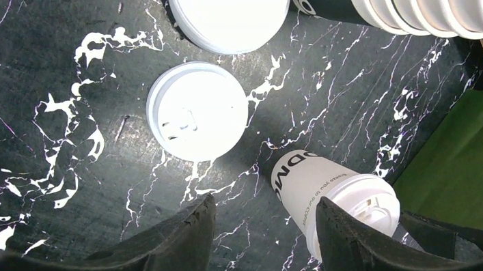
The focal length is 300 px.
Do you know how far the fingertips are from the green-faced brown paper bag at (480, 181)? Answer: 12.5 in
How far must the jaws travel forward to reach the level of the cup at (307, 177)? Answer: 3.3 in
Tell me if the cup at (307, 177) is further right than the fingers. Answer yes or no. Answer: yes
